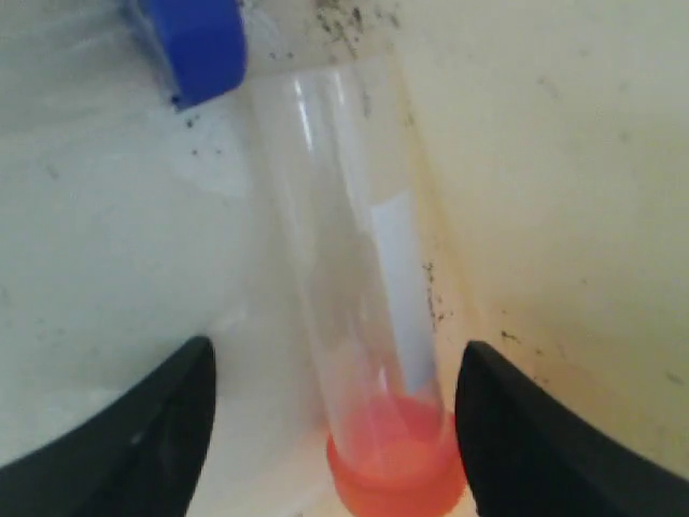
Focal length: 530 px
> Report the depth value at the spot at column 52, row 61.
0.10 metres.
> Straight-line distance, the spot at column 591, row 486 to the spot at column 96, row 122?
approx 0.10 metres
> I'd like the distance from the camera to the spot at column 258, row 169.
It's roughly 0.12 metres from the lens.
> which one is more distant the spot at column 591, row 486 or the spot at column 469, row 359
The spot at column 469, row 359, it's more distant.
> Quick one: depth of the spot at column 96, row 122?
0.10 metres or so.
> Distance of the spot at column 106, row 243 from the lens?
Estimated at 0.11 metres.
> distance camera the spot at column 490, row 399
The camera is 0.10 metres from the spot at column 490, row 399.
